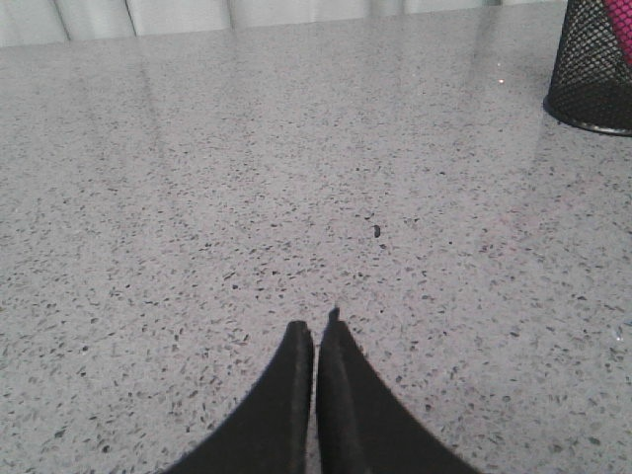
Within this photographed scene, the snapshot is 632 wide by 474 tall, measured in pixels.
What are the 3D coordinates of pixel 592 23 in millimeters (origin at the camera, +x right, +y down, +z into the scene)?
(156, -109, 277)

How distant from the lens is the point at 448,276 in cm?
19.7

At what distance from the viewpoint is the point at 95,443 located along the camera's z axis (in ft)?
0.48

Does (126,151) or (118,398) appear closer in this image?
(118,398)

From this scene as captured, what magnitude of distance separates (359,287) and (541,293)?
6.9 centimetres

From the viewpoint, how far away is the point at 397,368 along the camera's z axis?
162mm

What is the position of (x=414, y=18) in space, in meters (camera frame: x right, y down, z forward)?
(0.108, -0.220, 0.542)

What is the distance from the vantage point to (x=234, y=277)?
0.20 m

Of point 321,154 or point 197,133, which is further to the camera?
point 197,133

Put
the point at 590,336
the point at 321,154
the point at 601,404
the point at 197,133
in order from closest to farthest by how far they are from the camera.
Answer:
the point at 601,404
the point at 590,336
the point at 321,154
the point at 197,133

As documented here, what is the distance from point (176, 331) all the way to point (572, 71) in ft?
0.89

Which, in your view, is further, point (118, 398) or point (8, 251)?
point (8, 251)

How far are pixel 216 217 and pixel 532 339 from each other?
15.0cm

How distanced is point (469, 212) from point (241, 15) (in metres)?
0.43

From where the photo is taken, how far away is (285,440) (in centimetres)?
6.7

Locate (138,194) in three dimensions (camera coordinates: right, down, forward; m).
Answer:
(-0.096, -0.013, 0.265)

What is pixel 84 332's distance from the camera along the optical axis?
0.605 feet

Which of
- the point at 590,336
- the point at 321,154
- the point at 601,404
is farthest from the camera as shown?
the point at 321,154

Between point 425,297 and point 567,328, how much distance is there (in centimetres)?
4.9

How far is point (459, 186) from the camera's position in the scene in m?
0.25

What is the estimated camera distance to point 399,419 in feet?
0.24

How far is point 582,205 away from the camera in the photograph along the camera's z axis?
0.23 m

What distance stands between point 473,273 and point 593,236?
0.06 meters
